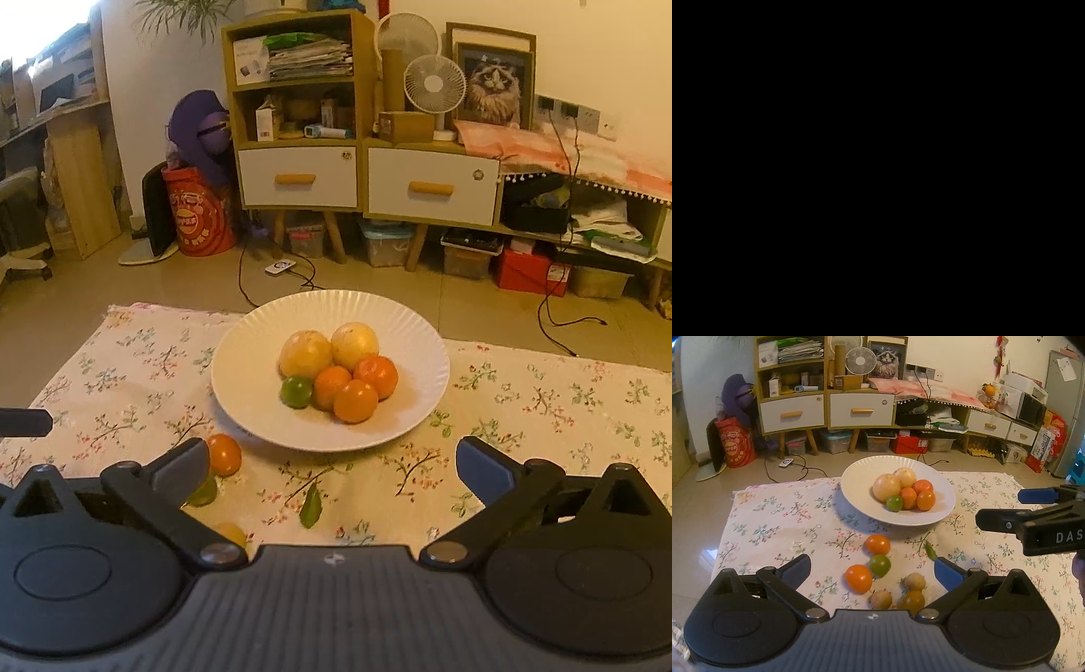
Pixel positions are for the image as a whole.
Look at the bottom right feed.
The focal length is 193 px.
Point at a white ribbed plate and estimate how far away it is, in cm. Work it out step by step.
Pixel: (853, 481)
Edges: (841, 479), (955, 502)
Span in pixels = √((955 − 841)² + (502 − 479)²) = 116 px
Actual span ≈ 20.8 cm
Depth = focal length × actual span ÷ span in pixels = 193 × 20.8 ÷ 116 = 34.6 cm
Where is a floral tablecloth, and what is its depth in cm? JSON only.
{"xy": [775, 517], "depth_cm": 30.9}
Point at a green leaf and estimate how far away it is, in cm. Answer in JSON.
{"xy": [930, 552], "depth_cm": 28.3}
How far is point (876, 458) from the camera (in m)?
0.404
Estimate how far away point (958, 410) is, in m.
1.101
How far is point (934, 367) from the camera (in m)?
1.037
